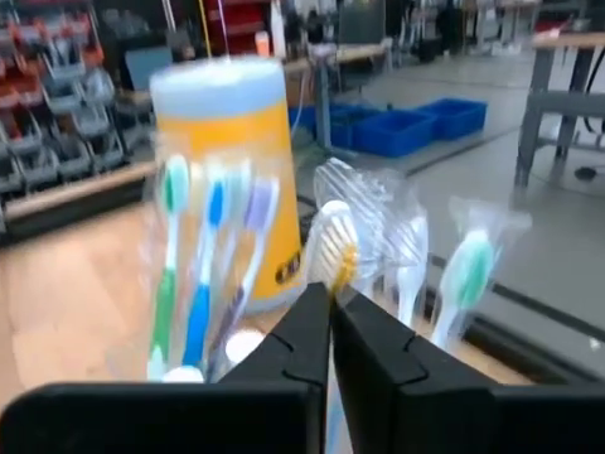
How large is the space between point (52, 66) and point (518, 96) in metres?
3.94

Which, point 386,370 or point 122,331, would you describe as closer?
point 386,370

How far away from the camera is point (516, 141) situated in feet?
10.05

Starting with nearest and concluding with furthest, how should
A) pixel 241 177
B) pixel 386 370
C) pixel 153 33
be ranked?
pixel 386 370
pixel 241 177
pixel 153 33

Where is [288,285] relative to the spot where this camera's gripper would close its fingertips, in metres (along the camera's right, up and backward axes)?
(-0.020, -0.035, -0.266)

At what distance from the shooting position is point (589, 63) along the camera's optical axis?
2.42 metres

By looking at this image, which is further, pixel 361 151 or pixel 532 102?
pixel 361 151

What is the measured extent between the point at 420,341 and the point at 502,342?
0.27m

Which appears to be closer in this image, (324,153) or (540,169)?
(540,169)

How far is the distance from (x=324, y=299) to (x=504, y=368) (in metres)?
0.27

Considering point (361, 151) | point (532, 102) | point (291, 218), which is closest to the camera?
point (291, 218)

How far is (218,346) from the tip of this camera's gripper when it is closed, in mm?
149

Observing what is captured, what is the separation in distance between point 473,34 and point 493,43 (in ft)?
0.92

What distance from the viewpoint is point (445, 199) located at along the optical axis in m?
2.36

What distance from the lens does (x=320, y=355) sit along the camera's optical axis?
0.07 m

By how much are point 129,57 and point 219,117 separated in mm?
1950

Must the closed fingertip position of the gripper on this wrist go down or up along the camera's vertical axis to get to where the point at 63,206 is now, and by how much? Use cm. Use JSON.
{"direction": "up", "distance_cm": 5.0}

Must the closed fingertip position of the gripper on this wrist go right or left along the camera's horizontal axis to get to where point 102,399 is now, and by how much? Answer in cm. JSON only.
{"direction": "left", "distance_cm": 2.4}

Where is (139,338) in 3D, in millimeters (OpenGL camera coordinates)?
(-148, -101, -361)

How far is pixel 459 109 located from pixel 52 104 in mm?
2872

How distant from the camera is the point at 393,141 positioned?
2.91 metres

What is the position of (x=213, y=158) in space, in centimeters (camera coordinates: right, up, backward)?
(-6.7, 5.1, -30.2)

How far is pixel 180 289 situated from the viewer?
0.23 metres

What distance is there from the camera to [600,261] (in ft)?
5.88

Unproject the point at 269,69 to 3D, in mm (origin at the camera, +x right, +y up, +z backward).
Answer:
(-25, 115, -298)

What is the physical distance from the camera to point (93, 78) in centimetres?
188.1

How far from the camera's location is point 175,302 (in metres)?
0.23
